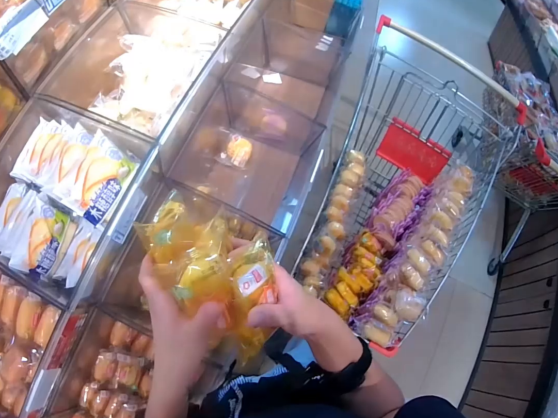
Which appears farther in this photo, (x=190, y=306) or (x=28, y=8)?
(x=28, y=8)

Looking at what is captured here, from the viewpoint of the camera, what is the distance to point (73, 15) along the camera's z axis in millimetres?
461

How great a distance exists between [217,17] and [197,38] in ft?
0.31

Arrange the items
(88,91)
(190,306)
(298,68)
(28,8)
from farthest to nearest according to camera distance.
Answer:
(298,68)
(88,91)
(28,8)
(190,306)

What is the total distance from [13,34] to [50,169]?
262mm

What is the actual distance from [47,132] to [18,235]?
0.22 metres

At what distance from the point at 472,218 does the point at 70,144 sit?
1.00 metres

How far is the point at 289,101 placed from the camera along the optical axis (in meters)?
1.00

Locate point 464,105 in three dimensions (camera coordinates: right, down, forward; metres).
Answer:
(0.556, -0.295, 0.771)

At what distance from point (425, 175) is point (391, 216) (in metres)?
0.21

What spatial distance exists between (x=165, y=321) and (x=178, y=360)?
0.04 meters

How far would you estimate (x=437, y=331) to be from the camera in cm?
140.0

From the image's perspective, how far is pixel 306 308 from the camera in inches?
11.47

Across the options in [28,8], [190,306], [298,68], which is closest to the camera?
[190,306]

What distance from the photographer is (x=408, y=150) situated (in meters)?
0.96

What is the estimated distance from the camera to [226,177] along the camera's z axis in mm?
905

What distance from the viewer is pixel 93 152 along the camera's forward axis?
0.47 m

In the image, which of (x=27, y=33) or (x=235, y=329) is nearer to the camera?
(x=235, y=329)

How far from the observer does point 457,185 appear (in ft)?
2.81

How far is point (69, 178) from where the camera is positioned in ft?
1.47

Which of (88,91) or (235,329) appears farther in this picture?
(88,91)

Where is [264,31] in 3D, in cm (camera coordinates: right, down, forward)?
(-1.4, -57.3, 91.9)

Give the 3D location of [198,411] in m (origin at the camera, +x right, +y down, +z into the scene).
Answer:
(-0.082, 0.239, 0.311)
